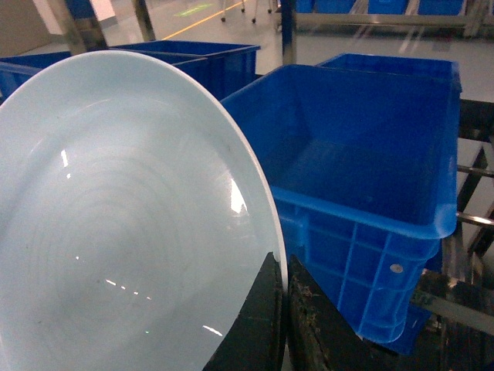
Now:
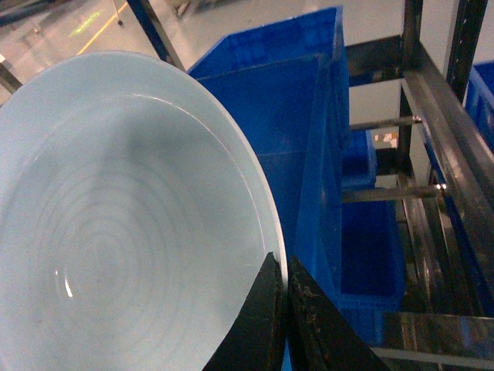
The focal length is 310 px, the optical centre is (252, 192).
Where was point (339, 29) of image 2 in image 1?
[456, 76]
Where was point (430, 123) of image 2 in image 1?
out of view
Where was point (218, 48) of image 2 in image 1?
[337, 59]
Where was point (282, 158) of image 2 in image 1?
[377, 155]
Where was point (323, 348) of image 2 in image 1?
on the gripper
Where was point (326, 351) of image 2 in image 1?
on the gripper
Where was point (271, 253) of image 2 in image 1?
on the gripper
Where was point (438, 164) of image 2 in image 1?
out of view
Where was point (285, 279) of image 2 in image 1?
on the gripper
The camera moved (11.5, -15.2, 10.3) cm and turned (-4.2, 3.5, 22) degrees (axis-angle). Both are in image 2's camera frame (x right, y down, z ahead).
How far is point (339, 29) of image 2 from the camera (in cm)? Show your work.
Same point in image 1: (456, 76)
Lens distortion: small
Without the rotation = (456, 76) rotated by (4.2, -3.5, -22) degrees = (376, -12)
Parallax in y = -12 - 29 = -41 px
Pixels from centre = -12 - 192 = -204 px
Depth = (focal length · move down - pixels from centre · move ahead) / parallax = (310 · (-15.2) - (-204) · 10.3) / (-41) = (-4712 - (-2101.2)) / (-41) = -2610.8 / (-41) = 63.7 cm
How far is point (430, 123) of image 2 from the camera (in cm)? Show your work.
Same point in image 1: out of view, so can't triangulate
Estimated depth ≈ 59.9 cm
